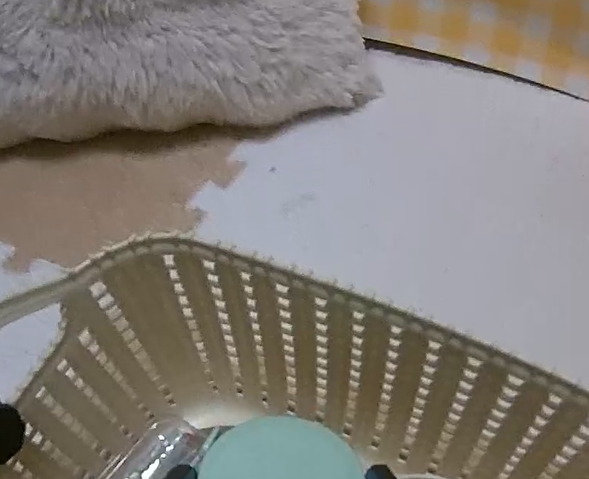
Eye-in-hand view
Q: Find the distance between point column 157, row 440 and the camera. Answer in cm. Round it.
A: Around 20 cm.
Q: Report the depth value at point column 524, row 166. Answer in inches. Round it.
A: Around 13 in.
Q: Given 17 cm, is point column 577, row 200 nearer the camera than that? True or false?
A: False.
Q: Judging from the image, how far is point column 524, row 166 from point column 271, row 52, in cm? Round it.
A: Around 17 cm.
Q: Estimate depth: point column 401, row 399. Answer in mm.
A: Around 172 mm.
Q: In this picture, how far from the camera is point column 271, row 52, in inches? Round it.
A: Around 12 in.
